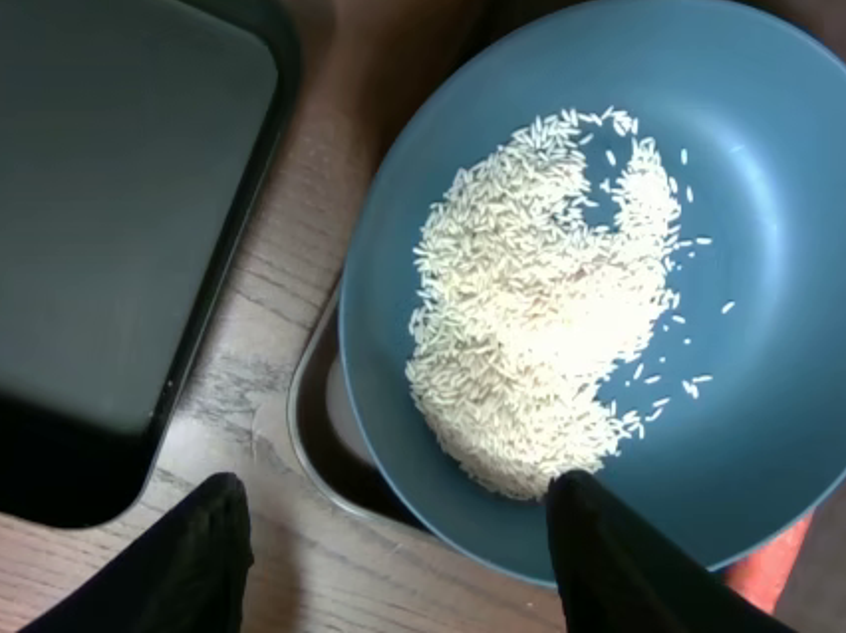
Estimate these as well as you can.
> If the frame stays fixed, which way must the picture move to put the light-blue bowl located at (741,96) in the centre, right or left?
Left.
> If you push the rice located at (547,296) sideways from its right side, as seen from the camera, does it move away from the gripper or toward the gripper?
Toward the gripper.
